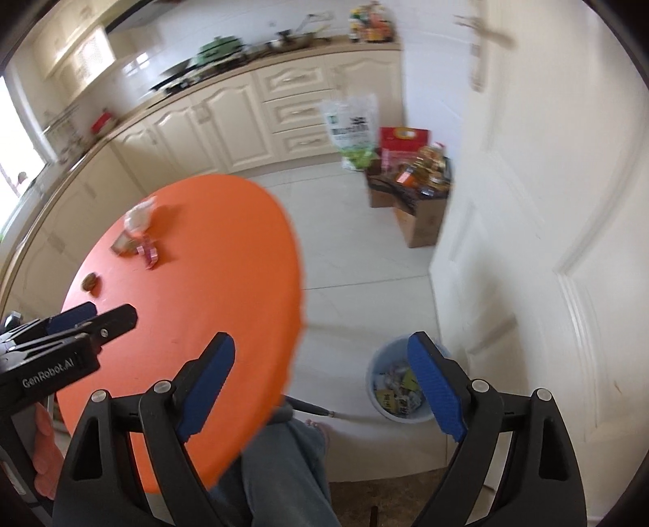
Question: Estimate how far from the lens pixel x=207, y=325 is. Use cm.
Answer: About 25.4 centimetres

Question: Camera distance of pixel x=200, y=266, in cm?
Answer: About 30.7 centimetres

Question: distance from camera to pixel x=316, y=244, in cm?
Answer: About 122.7 centimetres

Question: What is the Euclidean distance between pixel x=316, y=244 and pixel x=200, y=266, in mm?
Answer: About 938 millimetres

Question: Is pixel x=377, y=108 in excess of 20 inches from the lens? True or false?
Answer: True

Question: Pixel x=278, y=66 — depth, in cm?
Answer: About 103.6 centimetres

